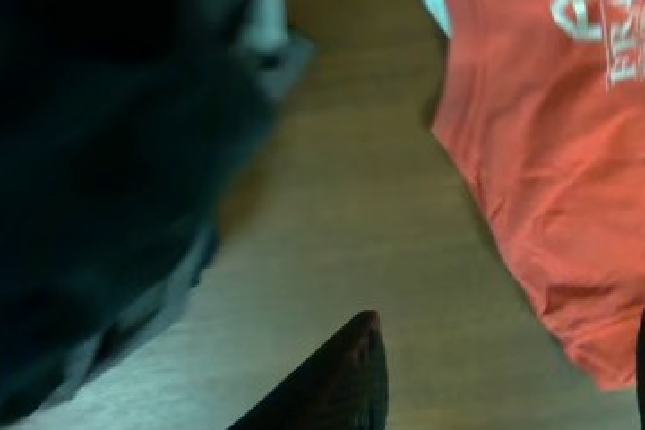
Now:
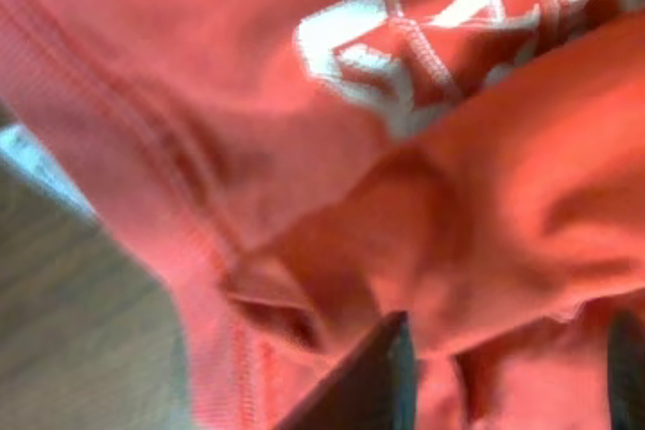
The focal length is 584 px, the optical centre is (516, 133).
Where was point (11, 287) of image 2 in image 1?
[357, 66]
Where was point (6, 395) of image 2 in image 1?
[325, 111]
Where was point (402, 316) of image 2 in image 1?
on the gripper
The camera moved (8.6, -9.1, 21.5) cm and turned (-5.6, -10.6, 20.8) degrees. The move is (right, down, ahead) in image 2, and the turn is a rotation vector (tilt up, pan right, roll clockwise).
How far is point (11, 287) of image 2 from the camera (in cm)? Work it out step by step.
Same point in image 1: (357, 66)
Lens distortion: too large to triangulate
Depth by eye ≈ 15.1 cm
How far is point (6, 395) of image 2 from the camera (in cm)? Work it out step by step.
Same point in image 1: (325, 111)
Lens distortion: too large to triangulate
Depth by eye ≈ 16.0 cm
